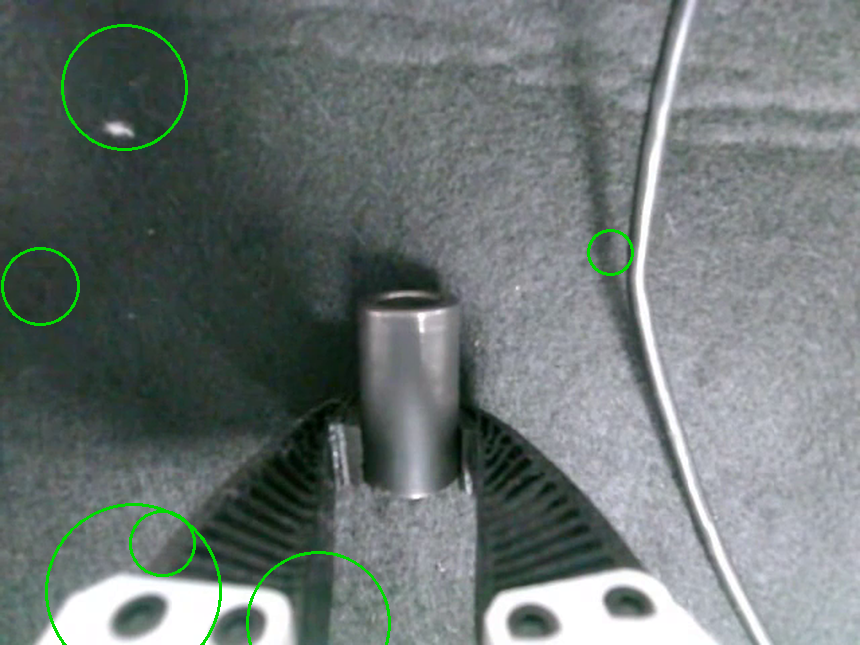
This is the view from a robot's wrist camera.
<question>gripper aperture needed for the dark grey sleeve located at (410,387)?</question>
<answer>About 1.8 cm.</answer>
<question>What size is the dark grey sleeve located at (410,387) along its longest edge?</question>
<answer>About 3.8 cm.</answer>
